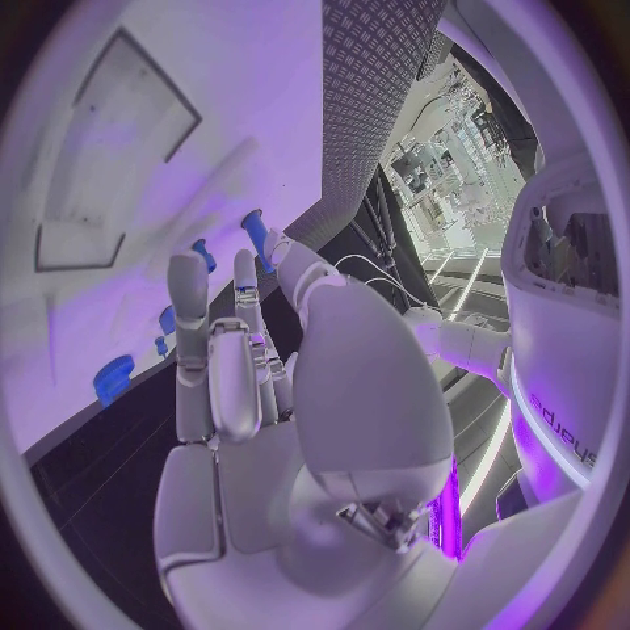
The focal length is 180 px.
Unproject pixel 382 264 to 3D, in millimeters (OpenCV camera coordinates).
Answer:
(273, -147, 619)

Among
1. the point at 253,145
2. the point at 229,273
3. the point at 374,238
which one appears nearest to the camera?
the point at 253,145

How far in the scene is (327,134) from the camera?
12.0 centimetres

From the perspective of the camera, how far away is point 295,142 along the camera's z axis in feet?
0.350

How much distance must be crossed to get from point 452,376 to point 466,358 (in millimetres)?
3908

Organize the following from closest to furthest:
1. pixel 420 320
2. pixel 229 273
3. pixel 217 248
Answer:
pixel 217 248, pixel 229 273, pixel 420 320

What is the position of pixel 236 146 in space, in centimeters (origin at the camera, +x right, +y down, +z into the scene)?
(-4.0, -7.4, 7.7)

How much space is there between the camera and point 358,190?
31.0 cm

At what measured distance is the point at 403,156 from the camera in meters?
2.015

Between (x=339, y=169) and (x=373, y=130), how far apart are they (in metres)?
0.057

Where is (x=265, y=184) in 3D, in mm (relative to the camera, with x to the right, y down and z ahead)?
(-34, -82, 124)

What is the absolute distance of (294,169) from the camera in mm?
135

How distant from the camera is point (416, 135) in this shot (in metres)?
1.650

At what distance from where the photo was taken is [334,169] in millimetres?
183

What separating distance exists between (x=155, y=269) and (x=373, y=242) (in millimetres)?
649

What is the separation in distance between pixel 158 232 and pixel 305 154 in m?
0.119

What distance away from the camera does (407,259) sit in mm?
1239

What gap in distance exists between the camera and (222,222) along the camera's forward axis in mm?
121

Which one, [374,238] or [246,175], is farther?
[374,238]

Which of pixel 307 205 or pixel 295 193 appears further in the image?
pixel 307 205

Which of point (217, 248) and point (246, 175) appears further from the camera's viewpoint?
point (217, 248)

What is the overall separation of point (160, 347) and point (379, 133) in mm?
324

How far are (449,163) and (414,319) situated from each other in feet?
9.873
